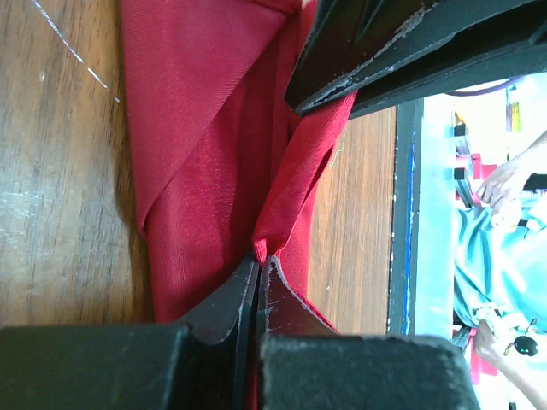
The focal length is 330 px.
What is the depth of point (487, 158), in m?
1.048
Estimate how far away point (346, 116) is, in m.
0.116
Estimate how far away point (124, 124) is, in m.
0.104
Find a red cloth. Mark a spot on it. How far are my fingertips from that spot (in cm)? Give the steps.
Where the fingertips would meet: pixel (260, 262), depth ≈ 14.8 cm
Red cloth: pixel (205, 154), depth ≈ 12.5 cm
Ahead = object depth - fingertip depth = 12.5 - 14.8 = -2.3 cm
Right of the fingertips ≈ -1.9 cm
Down from the fingertips ≈ -4.5 cm
Total distance = √(ahead² + right² + down²) = √((-2.3)² + (-1.9)² + (-4.5)²) = 5.4 cm
